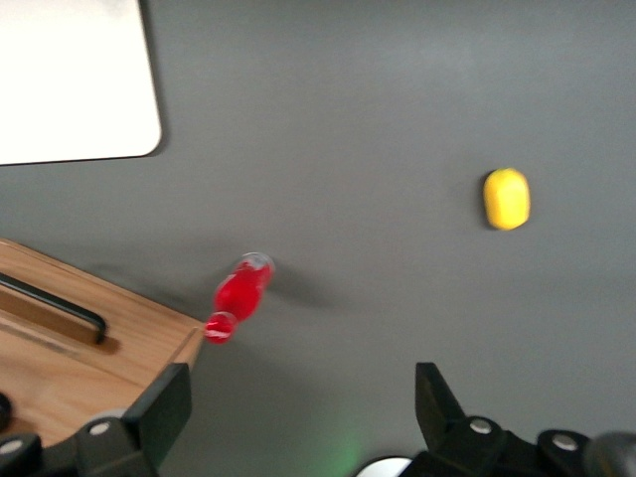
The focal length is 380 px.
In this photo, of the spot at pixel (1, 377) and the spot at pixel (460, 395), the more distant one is the spot at pixel (460, 395).
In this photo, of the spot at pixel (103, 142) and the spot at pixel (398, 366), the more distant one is the spot at pixel (398, 366).
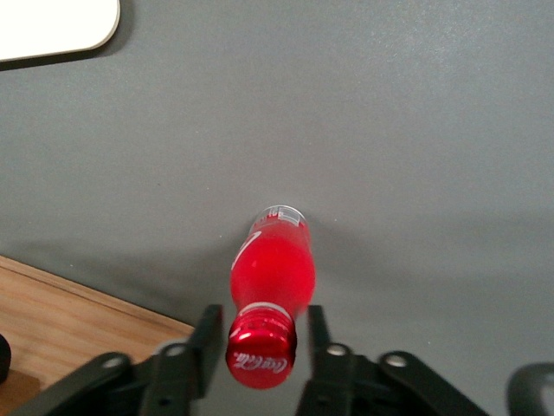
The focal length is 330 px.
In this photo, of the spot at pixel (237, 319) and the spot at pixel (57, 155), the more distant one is the spot at pixel (57, 155).
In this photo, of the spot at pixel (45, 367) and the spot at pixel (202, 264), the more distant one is the spot at pixel (202, 264).
